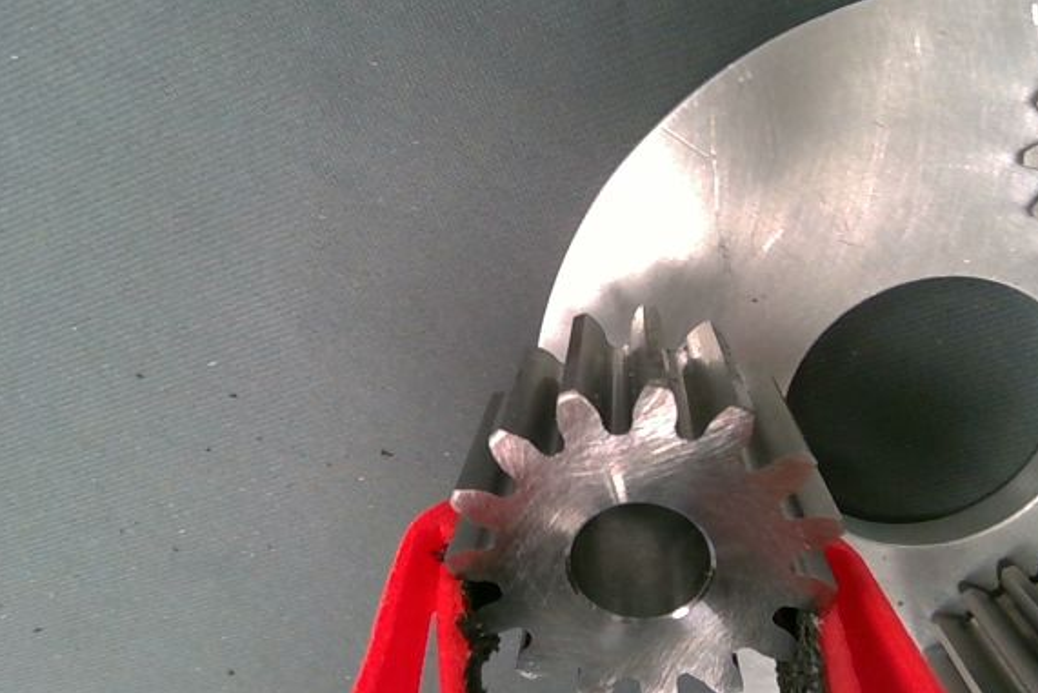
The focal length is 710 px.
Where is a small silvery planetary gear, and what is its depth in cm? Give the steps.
Position in the image: (640, 530)
Opposite edges: (492, 630), (786, 409)
Apparent span = sqrt((786 - 492)^2 + (630 - 409)^2) = 368 px
Actual span ≈ 4.1 cm
Distance from the camera = focal length * actual span / apparent span = 710 * 4.1 / 368 = 7.9 cm
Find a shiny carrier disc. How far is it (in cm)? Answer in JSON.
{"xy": [833, 168], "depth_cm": 10.5}
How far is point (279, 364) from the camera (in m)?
0.13
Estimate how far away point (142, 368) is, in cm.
13.3
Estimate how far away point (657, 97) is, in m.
0.11
